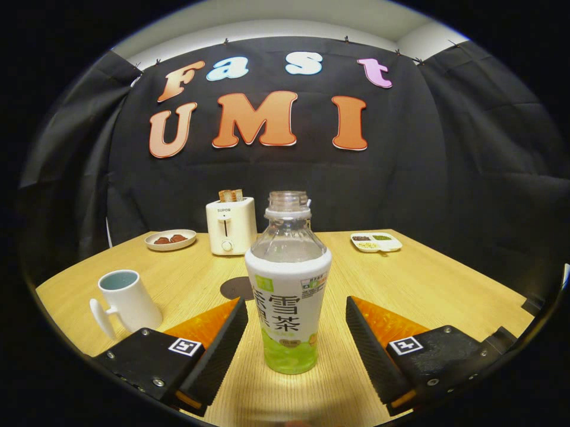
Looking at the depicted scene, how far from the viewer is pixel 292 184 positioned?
77.3 centimetres

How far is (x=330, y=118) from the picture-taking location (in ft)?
2.374

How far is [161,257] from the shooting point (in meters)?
0.508

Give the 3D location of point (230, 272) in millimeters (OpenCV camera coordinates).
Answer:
(-126, 153, 416)

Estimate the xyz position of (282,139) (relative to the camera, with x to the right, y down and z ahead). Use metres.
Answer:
(-0.015, -0.346, 0.742)

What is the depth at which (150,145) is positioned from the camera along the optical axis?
2.673ft

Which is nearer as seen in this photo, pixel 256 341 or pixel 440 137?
pixel 256 341

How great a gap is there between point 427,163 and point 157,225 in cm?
140.7

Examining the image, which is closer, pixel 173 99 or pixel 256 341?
pixel 256 341

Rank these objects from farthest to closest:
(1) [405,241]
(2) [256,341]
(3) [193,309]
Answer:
1. (1) [405,241]
2. (3) [193,309]
3. (2) [256,341]

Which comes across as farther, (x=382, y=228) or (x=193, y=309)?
(x=382, y=228)

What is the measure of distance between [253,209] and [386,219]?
1.891ft

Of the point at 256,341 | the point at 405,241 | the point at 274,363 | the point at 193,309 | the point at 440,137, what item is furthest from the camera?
the point at 440,137

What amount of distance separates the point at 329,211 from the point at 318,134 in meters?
0.373

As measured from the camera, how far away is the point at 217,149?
2.539 ft

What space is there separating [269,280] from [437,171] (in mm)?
995

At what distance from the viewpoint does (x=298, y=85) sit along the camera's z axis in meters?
0.709

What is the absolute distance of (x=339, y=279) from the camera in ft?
1.210

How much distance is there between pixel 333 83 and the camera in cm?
69.9

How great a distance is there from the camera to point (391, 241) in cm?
54.8

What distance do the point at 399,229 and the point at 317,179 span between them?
460 millimetres

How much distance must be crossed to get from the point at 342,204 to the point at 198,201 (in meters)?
0.635

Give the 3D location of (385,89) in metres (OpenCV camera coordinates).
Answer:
(0.486, -0.738, 0.690)
